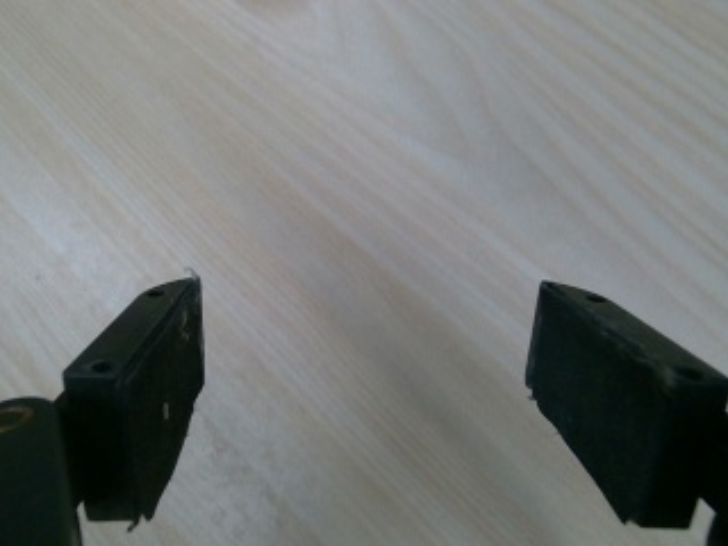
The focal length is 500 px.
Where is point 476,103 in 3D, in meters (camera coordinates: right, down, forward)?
(0.040, -0.060, 0.180)

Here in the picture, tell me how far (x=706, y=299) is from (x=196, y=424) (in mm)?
179

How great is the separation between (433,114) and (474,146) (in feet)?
0.061

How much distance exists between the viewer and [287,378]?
0.568 ft

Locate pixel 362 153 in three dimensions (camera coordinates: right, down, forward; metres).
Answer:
(-0.001, -0.043, 0.179)

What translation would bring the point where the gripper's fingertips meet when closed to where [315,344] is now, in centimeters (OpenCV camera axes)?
(-1.6, 1.9, 6.1)

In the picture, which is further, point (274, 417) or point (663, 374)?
point (274, 417)

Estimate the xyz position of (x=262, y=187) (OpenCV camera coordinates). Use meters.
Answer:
(-0.037, -0.031, 0.179)

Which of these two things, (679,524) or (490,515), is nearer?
(679,524)

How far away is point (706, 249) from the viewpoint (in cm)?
17.7

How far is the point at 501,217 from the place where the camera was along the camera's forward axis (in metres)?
0.177

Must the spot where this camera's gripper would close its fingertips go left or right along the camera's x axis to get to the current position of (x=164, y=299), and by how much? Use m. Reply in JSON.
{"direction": "left", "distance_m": 0.033}

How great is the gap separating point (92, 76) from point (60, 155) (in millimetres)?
34

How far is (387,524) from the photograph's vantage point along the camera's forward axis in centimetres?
16.8

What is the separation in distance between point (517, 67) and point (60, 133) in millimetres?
174

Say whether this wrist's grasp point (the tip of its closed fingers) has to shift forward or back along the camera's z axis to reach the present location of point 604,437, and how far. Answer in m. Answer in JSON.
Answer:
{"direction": "back", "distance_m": 0.032}

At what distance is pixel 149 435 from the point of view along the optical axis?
0.069m

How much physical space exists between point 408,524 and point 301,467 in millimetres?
41

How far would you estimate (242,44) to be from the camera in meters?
0.183

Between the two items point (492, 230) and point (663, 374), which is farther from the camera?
point (492, 230)

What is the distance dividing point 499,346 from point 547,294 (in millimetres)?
80

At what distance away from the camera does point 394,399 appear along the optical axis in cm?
17.2

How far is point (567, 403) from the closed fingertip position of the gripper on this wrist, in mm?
47

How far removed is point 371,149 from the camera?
0.179 meters

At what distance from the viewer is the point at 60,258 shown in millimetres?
178
